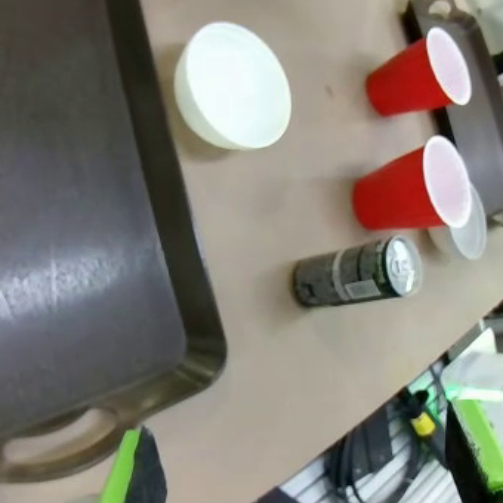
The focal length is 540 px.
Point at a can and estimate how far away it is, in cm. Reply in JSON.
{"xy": [383, 268], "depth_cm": 42.2}
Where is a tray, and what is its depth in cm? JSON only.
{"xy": [5, 278], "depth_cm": 31.8}
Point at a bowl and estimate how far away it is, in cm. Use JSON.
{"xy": [233, 88], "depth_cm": 43.1}
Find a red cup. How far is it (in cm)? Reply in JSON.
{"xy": [429, 76], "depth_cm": 59.2}
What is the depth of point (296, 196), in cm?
53.4
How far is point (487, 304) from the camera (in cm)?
80.5
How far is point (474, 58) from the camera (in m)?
0.960
